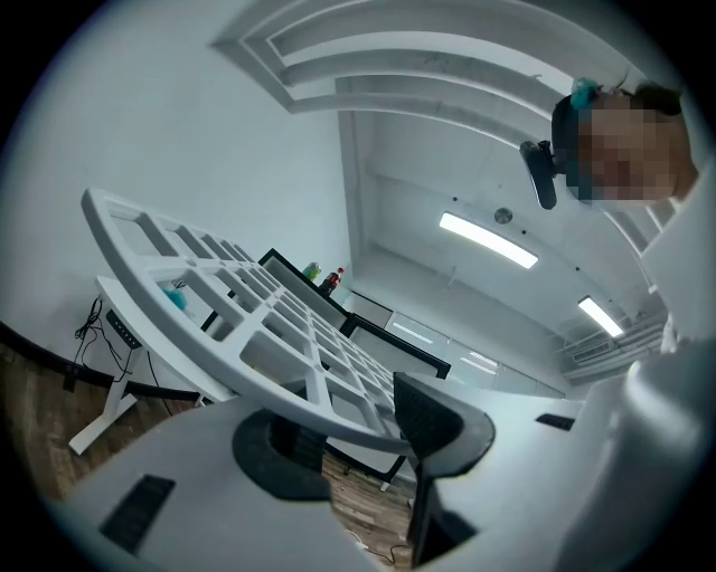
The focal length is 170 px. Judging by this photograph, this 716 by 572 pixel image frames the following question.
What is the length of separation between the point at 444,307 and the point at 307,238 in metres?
2.374

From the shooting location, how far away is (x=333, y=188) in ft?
4.889

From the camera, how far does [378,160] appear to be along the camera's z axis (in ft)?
5.996

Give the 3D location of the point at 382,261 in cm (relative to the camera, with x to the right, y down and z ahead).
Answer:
(41.4, -49.3, 311.0)

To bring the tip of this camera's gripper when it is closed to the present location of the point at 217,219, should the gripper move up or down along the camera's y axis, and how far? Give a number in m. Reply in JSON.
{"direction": "up", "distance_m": 0.424}

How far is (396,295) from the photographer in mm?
2823

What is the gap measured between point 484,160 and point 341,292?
2549 millimetres

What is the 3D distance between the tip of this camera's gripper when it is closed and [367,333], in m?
0.504

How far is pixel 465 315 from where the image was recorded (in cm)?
256.1

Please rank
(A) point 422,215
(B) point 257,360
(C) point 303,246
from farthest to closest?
(A) point 422,215
(C) point 303,246
(B) point 257,360

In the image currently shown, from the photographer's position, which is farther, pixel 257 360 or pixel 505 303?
pixel 505 303

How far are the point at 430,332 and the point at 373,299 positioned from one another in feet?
3.556

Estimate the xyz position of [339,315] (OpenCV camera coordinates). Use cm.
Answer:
(-8.1, 10.9, 66.3)

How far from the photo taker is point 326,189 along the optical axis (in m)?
1.402

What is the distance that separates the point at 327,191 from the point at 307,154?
1.378 feet

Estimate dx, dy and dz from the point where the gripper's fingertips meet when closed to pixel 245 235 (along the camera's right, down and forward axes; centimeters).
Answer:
(-72.1, -38.6, 80.3)

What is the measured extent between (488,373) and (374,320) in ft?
7.039

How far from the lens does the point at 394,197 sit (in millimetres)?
2226

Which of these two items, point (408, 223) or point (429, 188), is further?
point (408, 223)

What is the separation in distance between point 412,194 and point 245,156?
1.992 m

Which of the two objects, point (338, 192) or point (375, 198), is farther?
point (375, 198)

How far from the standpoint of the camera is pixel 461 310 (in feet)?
8.546

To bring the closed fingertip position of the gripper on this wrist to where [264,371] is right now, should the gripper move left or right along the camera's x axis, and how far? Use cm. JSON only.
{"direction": "left", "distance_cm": 41.7}

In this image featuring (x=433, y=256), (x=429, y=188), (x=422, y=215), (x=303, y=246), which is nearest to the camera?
(x=303, y=246)

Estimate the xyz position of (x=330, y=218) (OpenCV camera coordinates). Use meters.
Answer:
(-0.303, -0.727, 1.663)

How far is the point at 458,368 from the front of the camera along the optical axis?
91.54 inches

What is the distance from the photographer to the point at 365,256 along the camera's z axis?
3.188 m
